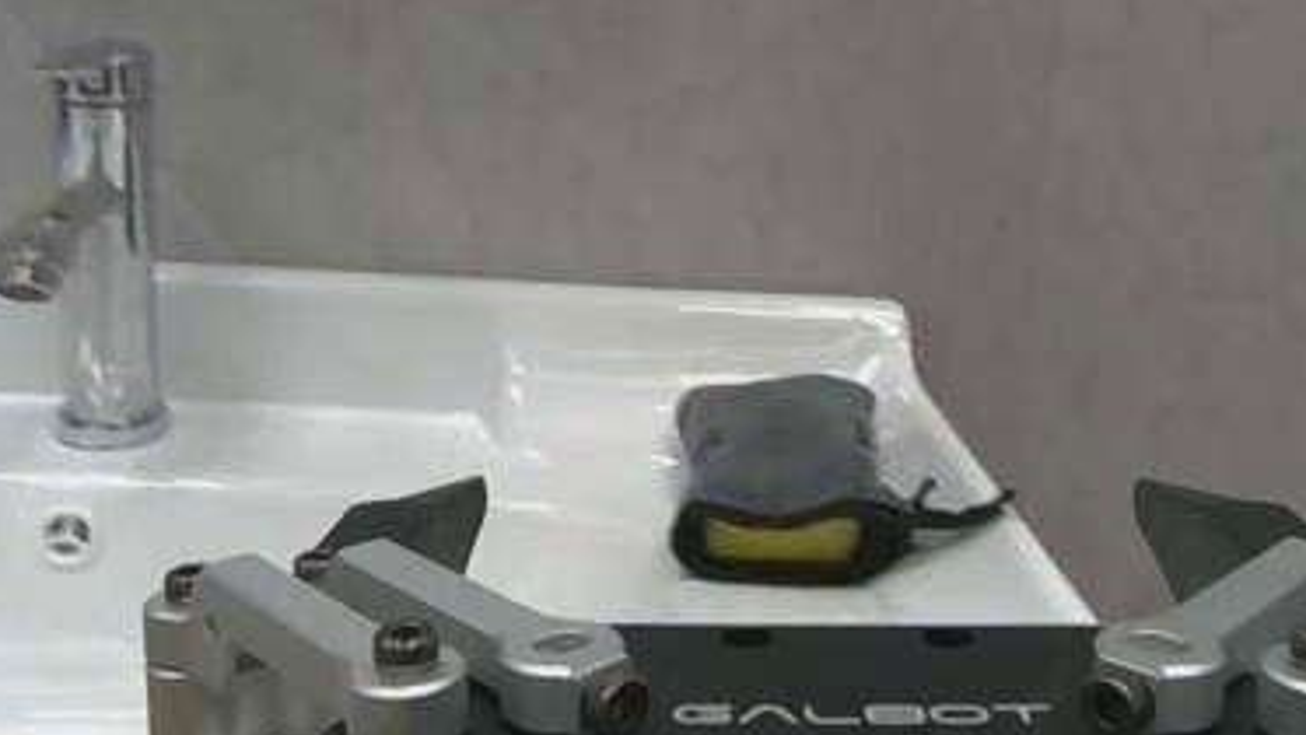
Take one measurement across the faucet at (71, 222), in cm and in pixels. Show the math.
Physical size ≈ 19.1 cm
Opposite edges: (65, 51), (81, 446)
Apparent size = √((81 - 65)² + (446 - 51)²) = 395 px
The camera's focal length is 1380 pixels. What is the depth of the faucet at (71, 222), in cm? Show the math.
Distance from the camera = focal length · physical size / apparent size = 1380 · 19.1 / 395 = 66.7 cm
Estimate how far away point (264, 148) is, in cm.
72.2
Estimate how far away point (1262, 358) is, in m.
0.827
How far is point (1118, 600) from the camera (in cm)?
84.7
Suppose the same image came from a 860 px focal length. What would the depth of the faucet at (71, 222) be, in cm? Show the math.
Distance from the camera = focal length · physical size / apparent size = 860 · 19.1 / 395 = 41.6 cm
